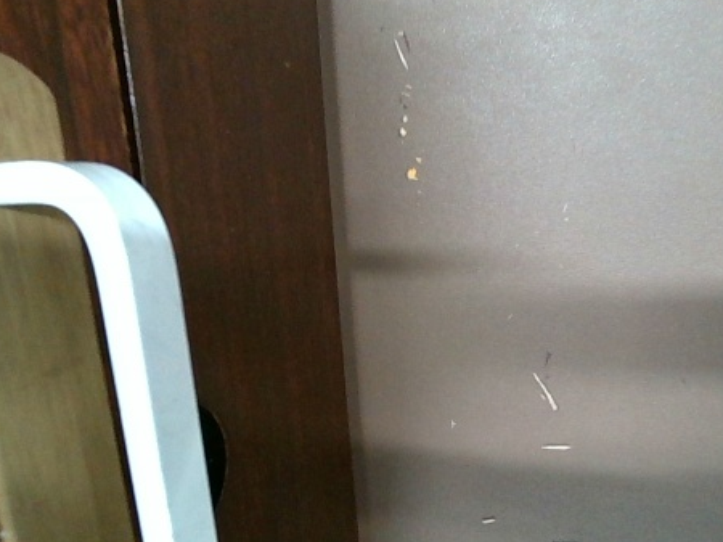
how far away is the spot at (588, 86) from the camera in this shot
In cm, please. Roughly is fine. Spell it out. Twenty-two centimetres
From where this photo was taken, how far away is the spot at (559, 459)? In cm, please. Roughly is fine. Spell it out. Twenty-four centimetres
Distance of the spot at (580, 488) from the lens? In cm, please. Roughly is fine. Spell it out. Twenty-four centimetres
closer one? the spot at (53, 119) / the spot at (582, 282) The spot at (53, 119)
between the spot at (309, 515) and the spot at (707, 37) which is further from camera The spot at (309, 515)
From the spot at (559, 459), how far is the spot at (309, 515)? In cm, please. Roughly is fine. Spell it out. Ten centimetres
